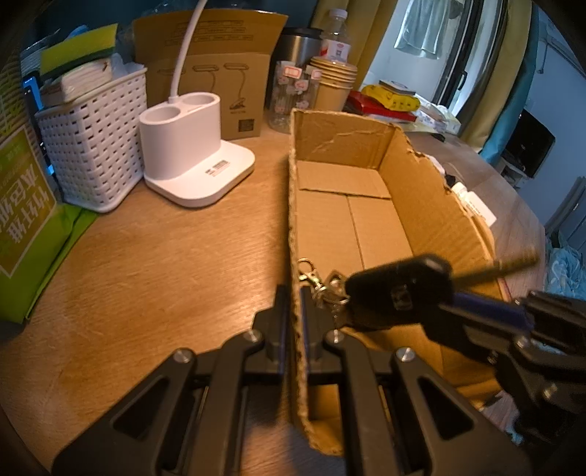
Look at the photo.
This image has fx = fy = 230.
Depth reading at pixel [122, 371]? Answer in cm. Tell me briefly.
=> 9.2cm or so.
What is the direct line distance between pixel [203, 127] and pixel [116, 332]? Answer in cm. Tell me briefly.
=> Around 19.1cm, point to point.
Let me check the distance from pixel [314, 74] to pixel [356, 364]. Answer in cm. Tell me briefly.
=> Roughly 31.1cm in a straight line.
